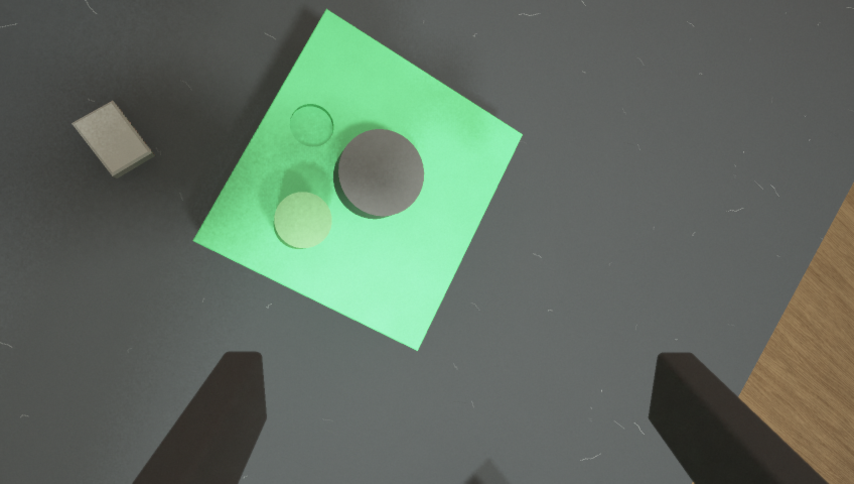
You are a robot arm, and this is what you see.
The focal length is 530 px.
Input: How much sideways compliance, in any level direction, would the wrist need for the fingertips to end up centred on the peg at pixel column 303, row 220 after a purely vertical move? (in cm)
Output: 4.8 centimeters
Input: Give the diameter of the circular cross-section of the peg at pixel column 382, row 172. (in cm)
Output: 4.3 centimeters
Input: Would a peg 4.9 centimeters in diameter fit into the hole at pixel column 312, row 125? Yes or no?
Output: No
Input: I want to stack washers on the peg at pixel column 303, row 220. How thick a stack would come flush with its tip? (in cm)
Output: 3.8 centimeters
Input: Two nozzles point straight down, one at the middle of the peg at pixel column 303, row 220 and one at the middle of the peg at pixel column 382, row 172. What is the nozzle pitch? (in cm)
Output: 4.6 centimeters
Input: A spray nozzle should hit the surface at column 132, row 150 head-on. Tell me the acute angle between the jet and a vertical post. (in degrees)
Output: 0°
